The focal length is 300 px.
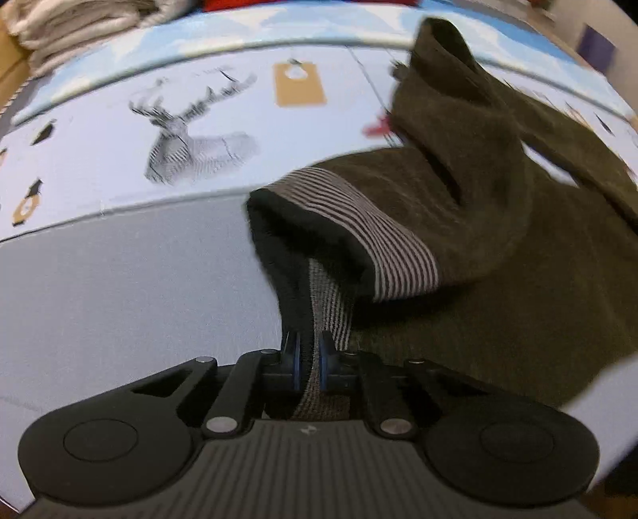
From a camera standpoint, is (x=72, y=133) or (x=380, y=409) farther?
(x=72, y=133)

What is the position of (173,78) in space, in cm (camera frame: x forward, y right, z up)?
(34.6, -20.8, 28.1)

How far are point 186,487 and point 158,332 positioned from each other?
0.190 m

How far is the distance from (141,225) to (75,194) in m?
0.127

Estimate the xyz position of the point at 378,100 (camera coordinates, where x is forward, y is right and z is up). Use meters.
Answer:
(0.328, 0.085, 0.208)

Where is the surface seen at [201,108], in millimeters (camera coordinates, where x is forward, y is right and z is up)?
(312, -136, 194)

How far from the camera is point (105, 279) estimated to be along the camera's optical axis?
0.718 ft

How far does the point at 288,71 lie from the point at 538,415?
0.438m

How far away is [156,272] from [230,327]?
0.082 meters

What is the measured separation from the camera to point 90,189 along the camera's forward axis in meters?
0.259

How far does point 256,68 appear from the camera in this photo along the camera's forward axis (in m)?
0.352

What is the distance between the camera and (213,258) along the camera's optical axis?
0.231 metres

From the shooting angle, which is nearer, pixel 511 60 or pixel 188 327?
pixel 188 327

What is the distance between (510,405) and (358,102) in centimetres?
35.6

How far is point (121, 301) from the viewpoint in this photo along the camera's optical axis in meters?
0.211

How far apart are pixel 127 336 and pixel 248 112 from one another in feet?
0.883

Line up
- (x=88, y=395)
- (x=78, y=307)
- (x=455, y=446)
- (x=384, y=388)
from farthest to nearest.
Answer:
1. (x=78, y=307)
2. (x=88, y=395)
3. (x=384, y=388)
4. (x=455, y=446)

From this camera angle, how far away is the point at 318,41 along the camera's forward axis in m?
0.397

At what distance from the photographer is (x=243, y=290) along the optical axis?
0.723 ft

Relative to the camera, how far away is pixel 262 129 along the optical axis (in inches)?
11.67

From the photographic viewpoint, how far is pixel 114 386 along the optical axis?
0.181m

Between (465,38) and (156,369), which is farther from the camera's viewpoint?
(465,38)

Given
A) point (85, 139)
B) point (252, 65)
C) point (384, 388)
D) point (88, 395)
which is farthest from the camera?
point (252, 65)
